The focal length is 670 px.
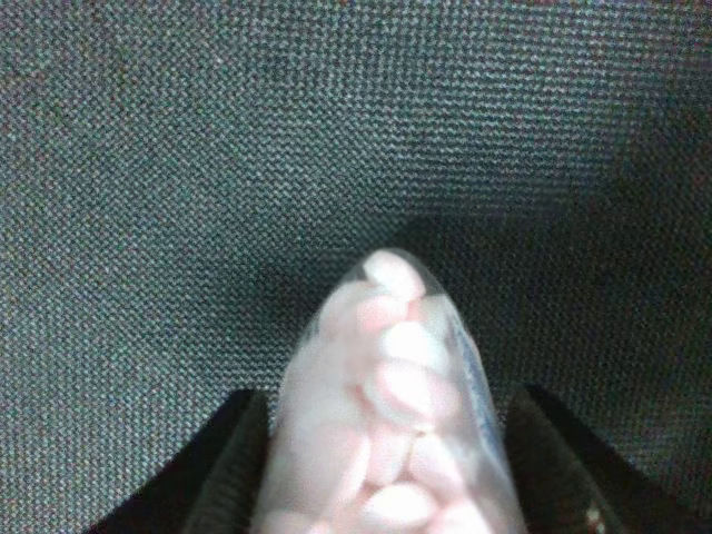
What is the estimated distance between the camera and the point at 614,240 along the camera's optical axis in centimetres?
14.0

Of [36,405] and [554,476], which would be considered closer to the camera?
[554,476]

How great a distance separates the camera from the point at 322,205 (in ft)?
0.449

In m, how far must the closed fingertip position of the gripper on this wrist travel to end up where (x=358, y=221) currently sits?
0.043

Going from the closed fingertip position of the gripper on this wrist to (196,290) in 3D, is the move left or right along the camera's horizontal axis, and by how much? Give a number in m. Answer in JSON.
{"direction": "left", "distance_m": 0.038}

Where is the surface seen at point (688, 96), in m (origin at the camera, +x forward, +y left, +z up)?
(0.132, -0.063, 0.034)

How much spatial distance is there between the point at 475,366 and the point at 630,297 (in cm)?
5.2

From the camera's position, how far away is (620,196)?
138mm

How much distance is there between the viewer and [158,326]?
143mm

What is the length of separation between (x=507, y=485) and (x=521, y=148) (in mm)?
69

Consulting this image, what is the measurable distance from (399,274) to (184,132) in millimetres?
52

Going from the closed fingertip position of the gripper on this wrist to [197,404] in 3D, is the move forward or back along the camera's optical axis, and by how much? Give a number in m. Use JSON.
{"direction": "forward", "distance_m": 0.024}

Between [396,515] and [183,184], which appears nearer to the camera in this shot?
[396,515]

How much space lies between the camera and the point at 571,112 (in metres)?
0.133

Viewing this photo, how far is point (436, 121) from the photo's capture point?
0.435 ft

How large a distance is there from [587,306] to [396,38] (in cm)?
6.8

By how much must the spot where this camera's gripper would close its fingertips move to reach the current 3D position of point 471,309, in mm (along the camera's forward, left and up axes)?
(20, -20, 22)

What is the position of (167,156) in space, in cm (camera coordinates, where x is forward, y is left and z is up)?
(13.3, 3.8, 2.3)

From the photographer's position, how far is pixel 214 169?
134 mm

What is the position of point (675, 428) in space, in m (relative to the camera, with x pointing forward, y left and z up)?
(0.153, -0.070, -0.035)

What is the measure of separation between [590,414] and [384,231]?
62 mm

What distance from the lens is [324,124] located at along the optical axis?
5.21 inches

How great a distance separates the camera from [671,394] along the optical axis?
15.0cm

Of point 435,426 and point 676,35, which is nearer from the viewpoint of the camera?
point 435,426

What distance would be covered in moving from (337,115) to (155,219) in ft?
0.139
